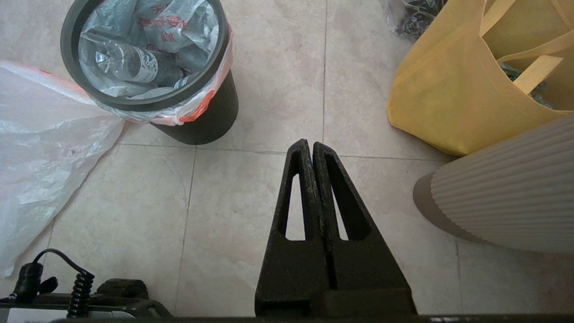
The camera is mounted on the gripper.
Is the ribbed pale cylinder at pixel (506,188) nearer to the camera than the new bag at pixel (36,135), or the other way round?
The ribbed pale cylinder
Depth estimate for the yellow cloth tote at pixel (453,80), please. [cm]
~51.9 cm
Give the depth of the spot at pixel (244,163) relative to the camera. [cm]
~68.6 cm
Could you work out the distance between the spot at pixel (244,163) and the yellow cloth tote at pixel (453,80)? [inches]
~18.2 in
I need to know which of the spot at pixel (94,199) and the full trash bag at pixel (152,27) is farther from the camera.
The spot at pixel (94,199)
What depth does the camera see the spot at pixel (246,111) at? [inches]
~28.2 in
